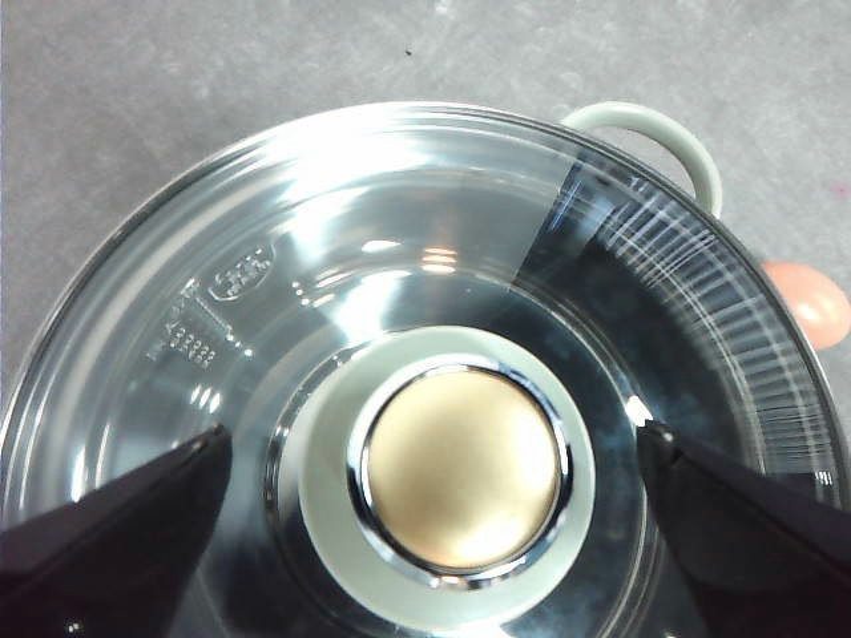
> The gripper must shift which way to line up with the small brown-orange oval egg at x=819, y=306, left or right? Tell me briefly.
The small brown-orange oval egg at x=819, y=306? right.
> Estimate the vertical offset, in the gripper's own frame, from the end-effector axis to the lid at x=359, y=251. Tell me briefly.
Move 15 millimeters up.
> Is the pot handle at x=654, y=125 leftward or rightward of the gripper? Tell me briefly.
Easy: right.
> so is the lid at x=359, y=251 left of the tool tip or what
Yep.
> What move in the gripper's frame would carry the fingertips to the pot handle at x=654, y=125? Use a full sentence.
It's 85 millimeters right, 60 millimeters up and 130 millimeters forward in the gripper's frame.
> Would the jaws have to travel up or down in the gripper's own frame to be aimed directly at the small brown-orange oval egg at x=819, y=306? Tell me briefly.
Go down.
